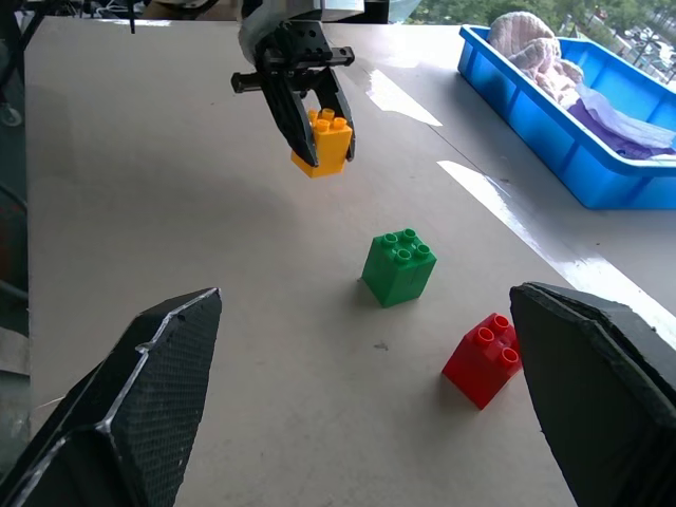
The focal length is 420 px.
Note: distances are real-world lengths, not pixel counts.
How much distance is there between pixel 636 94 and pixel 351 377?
0.564m

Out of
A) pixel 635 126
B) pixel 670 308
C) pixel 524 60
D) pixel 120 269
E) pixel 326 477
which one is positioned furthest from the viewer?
pixel 524 60

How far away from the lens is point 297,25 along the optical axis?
0.275 m

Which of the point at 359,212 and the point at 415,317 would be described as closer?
the point at 415,317

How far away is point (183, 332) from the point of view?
7.9 cm

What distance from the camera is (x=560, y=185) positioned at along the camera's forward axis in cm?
40.8

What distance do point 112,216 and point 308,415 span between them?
0.625 ft

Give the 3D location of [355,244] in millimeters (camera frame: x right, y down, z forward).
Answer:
(16, -7, 299)

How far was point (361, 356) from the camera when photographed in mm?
235

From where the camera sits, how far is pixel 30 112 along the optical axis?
35.2cm

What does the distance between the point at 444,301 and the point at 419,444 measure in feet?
0.323

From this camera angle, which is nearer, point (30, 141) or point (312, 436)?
point (312, 436)

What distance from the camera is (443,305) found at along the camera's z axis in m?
0.271

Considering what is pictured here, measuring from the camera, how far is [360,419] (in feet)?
0.685

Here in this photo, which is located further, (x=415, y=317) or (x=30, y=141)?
(x=30, y=141)

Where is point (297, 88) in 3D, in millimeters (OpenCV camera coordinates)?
(-26, -120, 296)

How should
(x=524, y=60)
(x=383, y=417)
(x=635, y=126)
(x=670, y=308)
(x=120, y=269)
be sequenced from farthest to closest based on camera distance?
(x=524, y=60)
(x=635, y=126)
(x=670, y=308)
(x=120, y=269)
(x=383, y=417)

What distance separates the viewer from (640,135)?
15.45 inches

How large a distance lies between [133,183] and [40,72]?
0.677 ft

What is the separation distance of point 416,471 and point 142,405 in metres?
0.169

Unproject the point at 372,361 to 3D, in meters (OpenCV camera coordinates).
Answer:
(0.022, 0.061, 0.234)

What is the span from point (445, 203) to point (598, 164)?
0.145 m

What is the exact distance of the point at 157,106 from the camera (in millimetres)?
387
